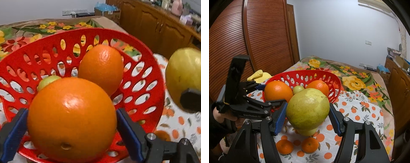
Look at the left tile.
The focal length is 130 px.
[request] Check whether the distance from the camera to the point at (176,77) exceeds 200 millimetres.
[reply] No
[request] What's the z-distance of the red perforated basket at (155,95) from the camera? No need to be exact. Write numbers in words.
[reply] One hundred seventy-five millimetres
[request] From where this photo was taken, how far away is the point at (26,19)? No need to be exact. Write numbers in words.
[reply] One thousand five hundred sixty-six millimetres
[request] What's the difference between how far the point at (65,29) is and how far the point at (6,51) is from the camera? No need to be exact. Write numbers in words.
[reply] Three hundred five millimetres
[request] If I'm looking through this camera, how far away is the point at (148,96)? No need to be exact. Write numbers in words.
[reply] Two hundred seventy-nine millimetres
